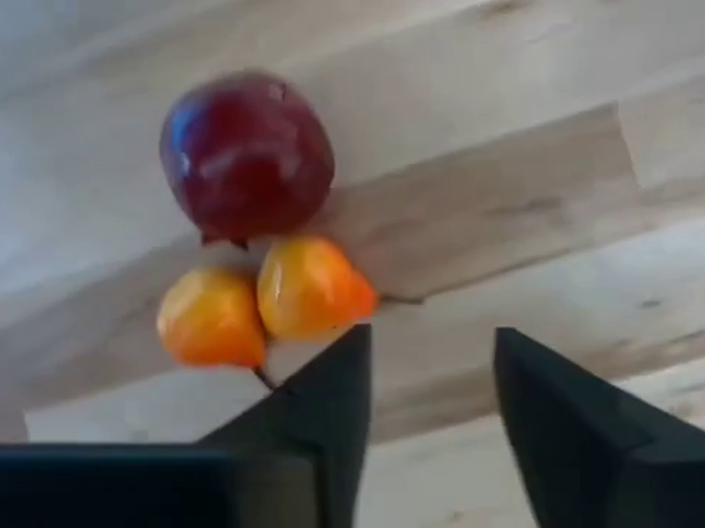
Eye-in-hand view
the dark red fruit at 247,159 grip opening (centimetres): 4
